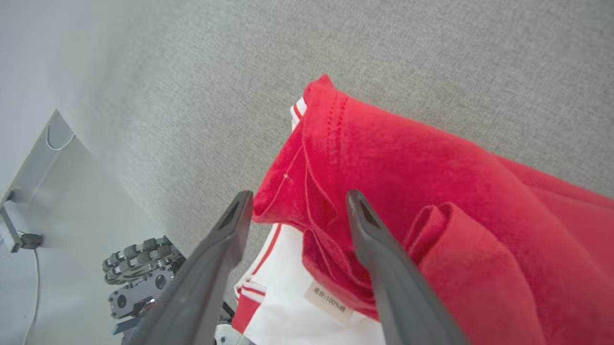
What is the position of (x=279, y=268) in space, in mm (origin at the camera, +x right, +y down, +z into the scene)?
(-17, 62, 151)

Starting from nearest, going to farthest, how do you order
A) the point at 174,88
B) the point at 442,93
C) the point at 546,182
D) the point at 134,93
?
the point at 546,182 → the point at 442,93 → the point at 174,88 → the point at 134,93

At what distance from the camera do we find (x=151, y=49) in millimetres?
226

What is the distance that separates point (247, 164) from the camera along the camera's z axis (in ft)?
0.560

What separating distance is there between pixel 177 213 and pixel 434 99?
0.678 ft

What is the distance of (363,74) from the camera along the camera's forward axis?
0.152m

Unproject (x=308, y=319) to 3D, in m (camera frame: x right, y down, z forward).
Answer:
(0.001, 0.085, 0.133)

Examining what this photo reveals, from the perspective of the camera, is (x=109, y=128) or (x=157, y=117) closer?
(x=157, y=117)

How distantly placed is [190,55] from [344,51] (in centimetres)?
13.7

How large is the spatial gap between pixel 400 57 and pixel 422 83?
2.3 cm

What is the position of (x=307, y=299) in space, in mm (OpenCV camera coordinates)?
(1, 68, 124)

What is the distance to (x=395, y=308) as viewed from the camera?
6.2 cm

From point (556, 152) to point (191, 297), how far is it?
17.4 centimetres

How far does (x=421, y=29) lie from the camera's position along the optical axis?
147 mm

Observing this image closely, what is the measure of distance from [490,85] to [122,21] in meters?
0.355

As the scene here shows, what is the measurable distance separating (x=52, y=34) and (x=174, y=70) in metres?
0.319

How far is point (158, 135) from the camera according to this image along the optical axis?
20.9 cm

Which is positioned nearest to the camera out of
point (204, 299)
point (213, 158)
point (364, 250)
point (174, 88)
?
point (204, 299)

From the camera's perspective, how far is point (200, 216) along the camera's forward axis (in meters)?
0.186

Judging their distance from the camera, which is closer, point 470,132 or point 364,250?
point 364,250

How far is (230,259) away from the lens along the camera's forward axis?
3.08 inches

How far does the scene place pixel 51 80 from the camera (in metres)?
0.311

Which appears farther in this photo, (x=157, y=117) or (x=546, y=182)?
(x=157, y=117)
